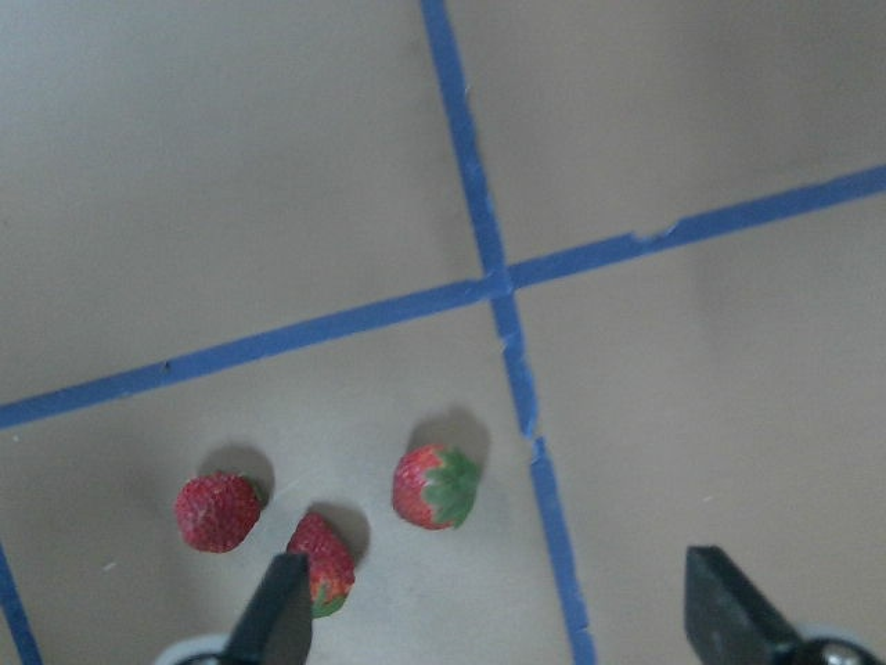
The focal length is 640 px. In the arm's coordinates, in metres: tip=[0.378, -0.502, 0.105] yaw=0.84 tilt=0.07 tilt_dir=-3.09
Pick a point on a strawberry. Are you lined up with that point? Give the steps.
Strawberry: at (435, 478)
Spot straight below the gripper: (490, 464)
Error right in the picture ≈ -0.020 m
Error up in the picture ≈ 0.002 m
Picture right, in the arm's axes = (cos(yaw), sin(yaw)) = (cos(0.84), sin(0.84)) = (0.667, 0.745)
Picture up, in the arm's axes = (-sin(yaw), cos(yaw)) = (-0.745, 0.667)
Move = error right * picture right + error up * picture up = -0.020 * (0.667, 0.745) + 0.002 * (-0.745, 0.667) = (-0.015, -0.014) m
New position = tip + move = (0.378, -0.502) + (-0.015, -0.014) = (0.363, -0.516) m
Distance to move = sqrt((-0.015)^2 + (-0.014)^2) = 0.021 m
Lined up (within 0.02 m)? 0.021 >= 0.02, so no
